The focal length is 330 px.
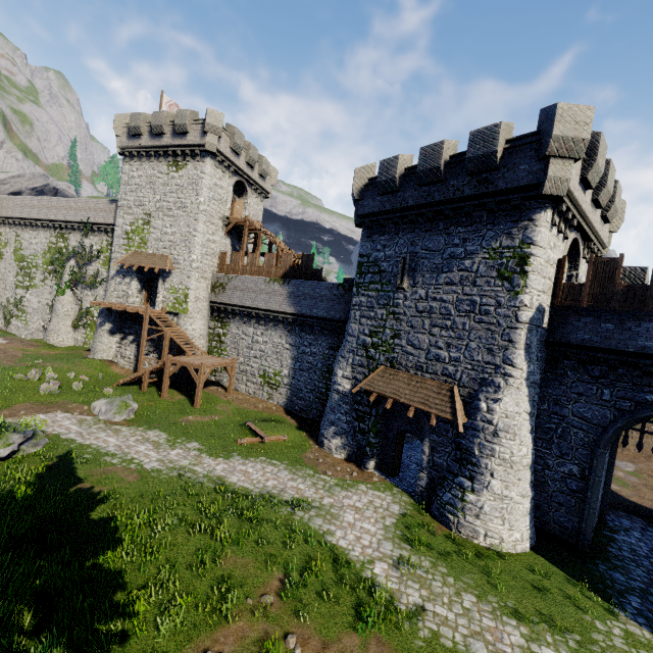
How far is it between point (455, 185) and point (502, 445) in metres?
11.6

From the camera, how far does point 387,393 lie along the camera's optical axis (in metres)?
16.7

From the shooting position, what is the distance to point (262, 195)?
36031 mm

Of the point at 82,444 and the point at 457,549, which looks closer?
the point at 457,549

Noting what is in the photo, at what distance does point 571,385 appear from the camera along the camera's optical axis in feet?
47.3

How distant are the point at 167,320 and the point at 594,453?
30142 millimetres

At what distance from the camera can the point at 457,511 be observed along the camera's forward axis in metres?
13.5

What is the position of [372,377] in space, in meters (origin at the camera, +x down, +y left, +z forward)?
(2.76, -2.53, 17.81)

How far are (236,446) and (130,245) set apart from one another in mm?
22687

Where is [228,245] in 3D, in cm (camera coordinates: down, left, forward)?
(-793, 963, 3194)

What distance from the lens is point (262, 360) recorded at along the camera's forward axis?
27.1 m

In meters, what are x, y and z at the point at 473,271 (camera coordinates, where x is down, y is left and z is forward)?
(-2.46, -6.64, 14.71)

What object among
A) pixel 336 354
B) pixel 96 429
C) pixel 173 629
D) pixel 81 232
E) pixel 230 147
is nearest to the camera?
pixel 173 629

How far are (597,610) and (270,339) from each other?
73.6ft

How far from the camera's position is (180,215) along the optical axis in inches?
1127

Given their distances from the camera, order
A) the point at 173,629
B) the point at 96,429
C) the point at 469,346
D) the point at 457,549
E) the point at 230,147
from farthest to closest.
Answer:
the point at 230,147
the point at 96,429
the point at 469,346
the point at 457,549
the point at 173,629

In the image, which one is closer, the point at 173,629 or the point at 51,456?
the point at 173,629

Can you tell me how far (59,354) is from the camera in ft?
108

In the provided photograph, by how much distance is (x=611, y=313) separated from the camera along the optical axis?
1325 cm

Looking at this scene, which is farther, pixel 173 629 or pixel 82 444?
pixel 82 444

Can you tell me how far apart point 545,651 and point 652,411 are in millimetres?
9188

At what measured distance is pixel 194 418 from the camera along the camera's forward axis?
21516mm

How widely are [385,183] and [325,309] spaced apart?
924 cm
